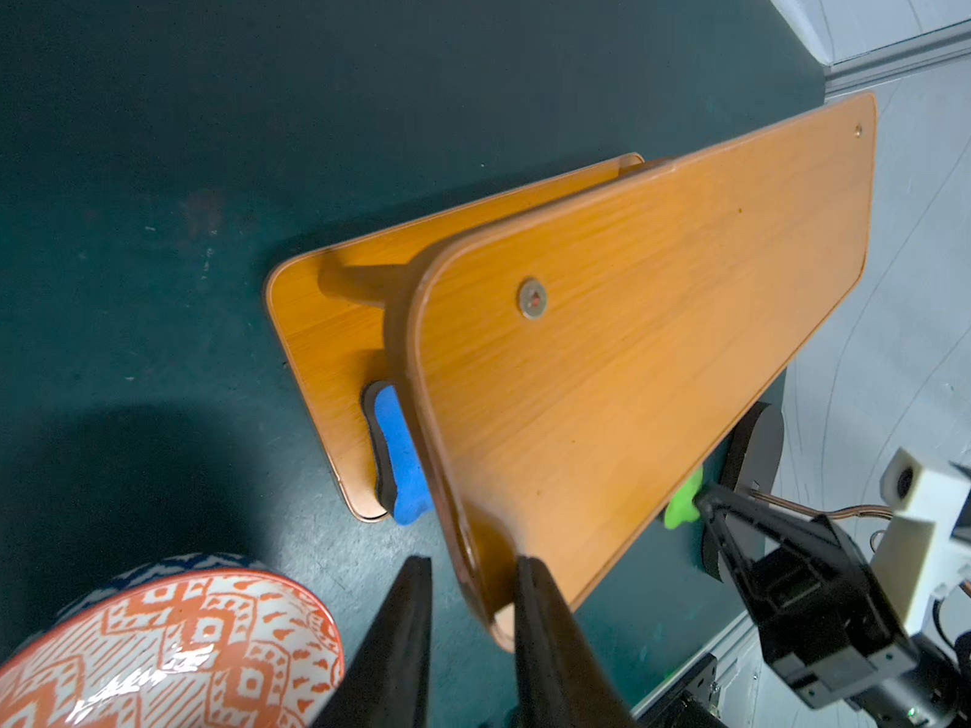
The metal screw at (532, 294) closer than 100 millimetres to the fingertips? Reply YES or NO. YES
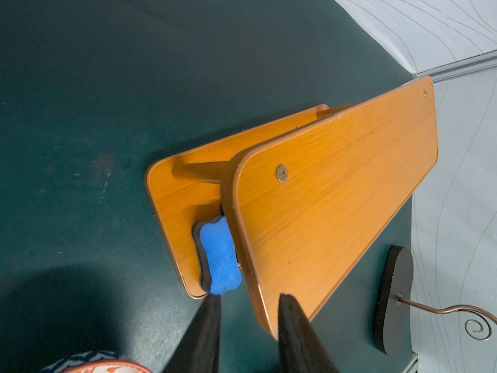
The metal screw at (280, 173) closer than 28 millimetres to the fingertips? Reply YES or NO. NO
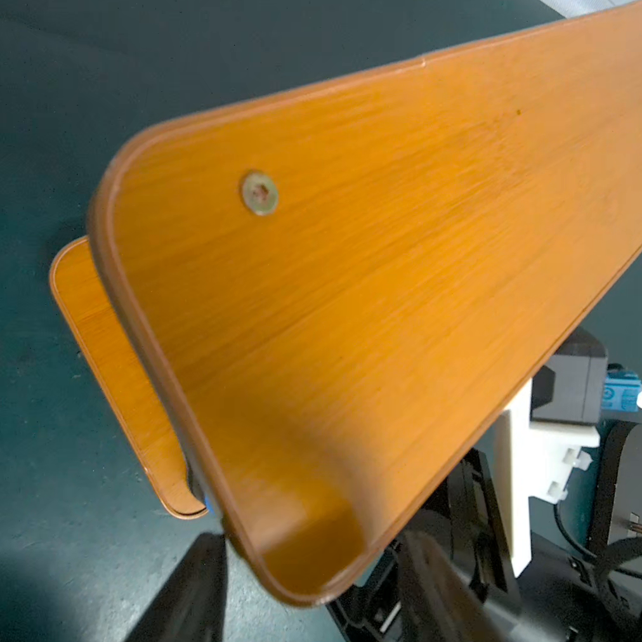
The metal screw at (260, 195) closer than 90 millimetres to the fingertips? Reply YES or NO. YES
